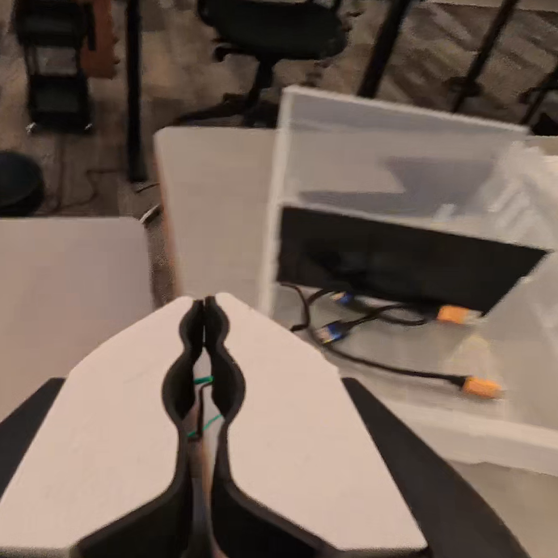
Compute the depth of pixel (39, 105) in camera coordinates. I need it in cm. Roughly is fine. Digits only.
203
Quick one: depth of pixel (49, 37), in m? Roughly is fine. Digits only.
1.75
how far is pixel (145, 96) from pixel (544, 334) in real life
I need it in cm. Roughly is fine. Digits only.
251
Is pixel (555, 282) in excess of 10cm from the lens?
Yes
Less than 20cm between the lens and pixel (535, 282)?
No
